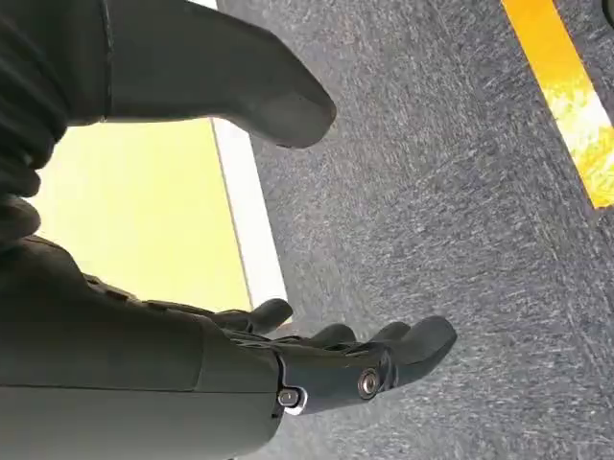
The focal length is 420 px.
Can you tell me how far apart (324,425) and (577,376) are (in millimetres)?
893

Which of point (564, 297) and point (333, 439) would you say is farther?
point (333, 439)

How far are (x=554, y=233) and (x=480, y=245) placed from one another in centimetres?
13.8

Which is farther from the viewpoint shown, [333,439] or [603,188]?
[333,439]

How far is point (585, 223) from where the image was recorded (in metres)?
0.546

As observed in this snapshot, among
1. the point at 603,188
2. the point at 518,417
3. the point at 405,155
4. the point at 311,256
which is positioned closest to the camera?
the point at 603,188

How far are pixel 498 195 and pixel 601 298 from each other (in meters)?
0.215

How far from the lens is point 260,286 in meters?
1.468

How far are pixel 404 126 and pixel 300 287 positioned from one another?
673mm

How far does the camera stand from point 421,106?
2.605 feet

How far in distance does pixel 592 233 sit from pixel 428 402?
0.511 meters

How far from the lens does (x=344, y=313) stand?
1130 mm

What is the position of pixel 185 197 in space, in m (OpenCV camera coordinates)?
(-0.415, -0.111, 1.457)

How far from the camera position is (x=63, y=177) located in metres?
1.296

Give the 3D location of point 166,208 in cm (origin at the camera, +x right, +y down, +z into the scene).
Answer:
(-46.9, -7.3, 142.2)

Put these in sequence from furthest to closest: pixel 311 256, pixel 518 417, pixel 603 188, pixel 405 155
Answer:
pixel 311 256
pixel 405 155
pixel 518 417
pixel 603 188

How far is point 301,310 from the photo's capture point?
135.3 cm

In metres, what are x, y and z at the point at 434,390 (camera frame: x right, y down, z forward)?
(0.268, 0.338, 0.852)

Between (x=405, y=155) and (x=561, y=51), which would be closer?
(x=561, y=51)

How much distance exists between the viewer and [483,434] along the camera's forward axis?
2.448 ft

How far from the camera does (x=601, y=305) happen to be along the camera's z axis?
1.775 ft

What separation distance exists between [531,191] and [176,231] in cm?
113.0

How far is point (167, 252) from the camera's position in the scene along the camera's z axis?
4.599 ft
